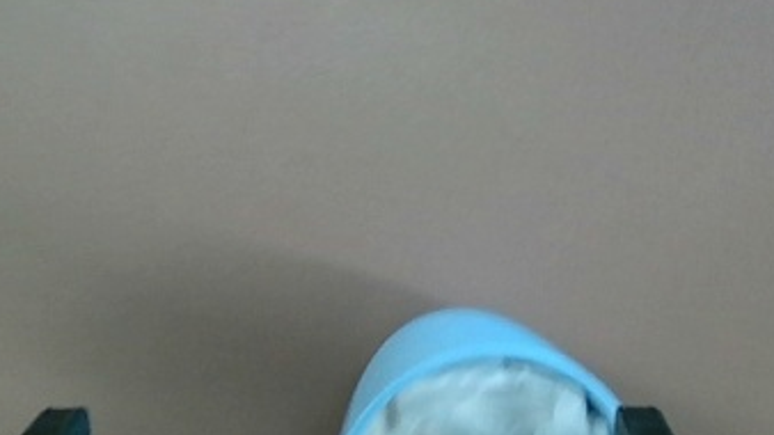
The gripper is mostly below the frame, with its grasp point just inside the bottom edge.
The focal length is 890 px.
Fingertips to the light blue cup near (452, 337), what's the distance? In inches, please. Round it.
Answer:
4 in
